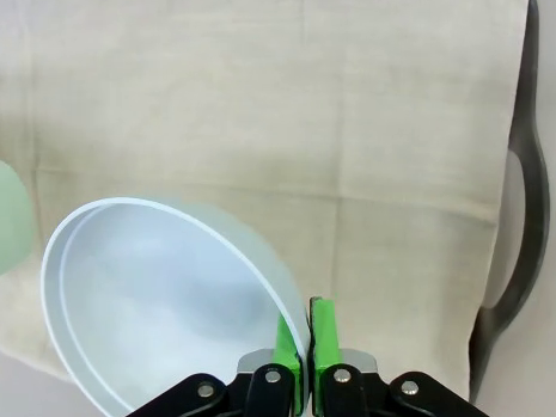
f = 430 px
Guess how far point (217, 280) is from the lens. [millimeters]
165mm.
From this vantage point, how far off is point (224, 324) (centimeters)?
17.2cm.
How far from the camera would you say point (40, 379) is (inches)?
13.3in.
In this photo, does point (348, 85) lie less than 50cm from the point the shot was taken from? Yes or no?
Yes.
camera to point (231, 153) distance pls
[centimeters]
24.0cm.
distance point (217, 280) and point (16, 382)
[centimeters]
33.5cm.
